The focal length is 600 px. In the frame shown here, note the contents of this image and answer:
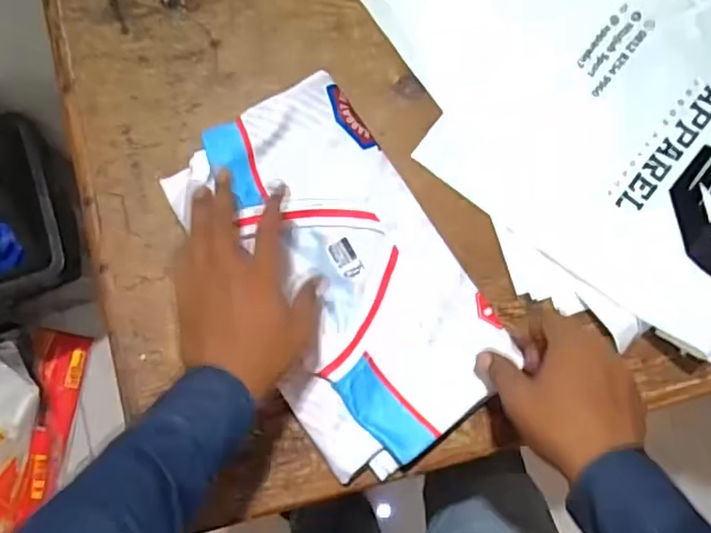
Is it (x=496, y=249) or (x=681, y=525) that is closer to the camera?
(x=681, y=525)

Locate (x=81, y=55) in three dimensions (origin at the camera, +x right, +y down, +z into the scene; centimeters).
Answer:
(-26.5, -20.4, 57.2)

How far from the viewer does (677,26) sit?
572mm

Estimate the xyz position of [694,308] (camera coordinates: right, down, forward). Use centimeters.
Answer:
(29.0, 3.6, 52.9)

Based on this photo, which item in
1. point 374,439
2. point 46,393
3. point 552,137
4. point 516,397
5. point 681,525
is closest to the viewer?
point 681,525

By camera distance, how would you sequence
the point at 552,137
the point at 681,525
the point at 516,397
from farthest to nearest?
the point at 552,137 → the point at 516,397 → the point at 681,525

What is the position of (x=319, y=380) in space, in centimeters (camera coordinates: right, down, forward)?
(-3.1, 9.9, 52.4)

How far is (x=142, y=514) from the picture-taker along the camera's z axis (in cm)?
32.5

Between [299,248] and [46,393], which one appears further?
[46,393]

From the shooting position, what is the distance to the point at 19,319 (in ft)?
3.992

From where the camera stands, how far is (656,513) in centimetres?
36.0

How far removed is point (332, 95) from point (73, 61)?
25.4cm

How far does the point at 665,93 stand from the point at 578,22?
10.4 centimetres

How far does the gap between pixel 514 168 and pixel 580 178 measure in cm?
5.9

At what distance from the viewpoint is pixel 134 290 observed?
54.3 centimetres

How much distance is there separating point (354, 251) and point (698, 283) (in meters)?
0.298

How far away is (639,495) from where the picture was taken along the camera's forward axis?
36.9 cm

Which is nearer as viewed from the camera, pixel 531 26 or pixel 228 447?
pixel 228 447

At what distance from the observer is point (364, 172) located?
554mm

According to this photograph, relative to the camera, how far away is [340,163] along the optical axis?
0.551 meters

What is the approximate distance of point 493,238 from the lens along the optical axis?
1.894ft

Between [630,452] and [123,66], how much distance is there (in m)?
0.538

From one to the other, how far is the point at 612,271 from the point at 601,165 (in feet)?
0.319
